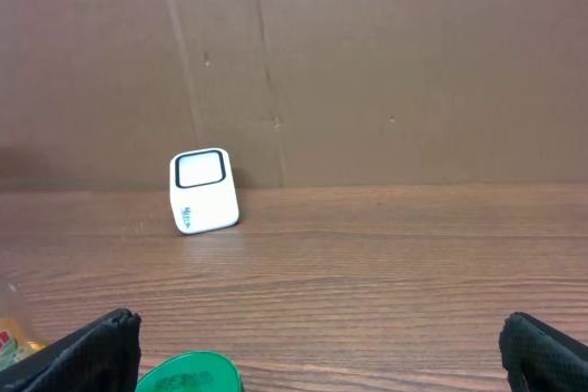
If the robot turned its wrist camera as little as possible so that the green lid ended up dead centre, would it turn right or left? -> Left
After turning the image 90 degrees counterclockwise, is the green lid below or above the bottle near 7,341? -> Above
